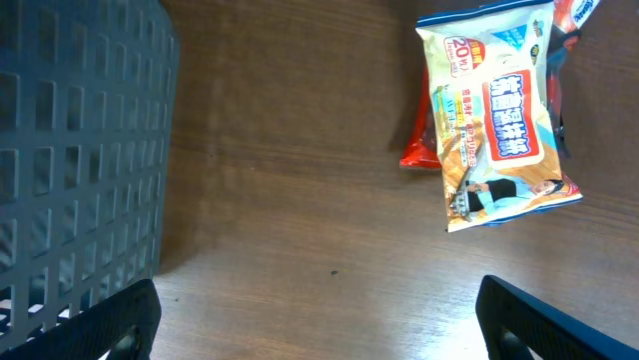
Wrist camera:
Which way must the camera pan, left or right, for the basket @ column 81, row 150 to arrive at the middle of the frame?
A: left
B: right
A
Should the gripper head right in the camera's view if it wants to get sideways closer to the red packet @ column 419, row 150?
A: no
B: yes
B
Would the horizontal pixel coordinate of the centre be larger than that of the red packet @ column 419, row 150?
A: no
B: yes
A
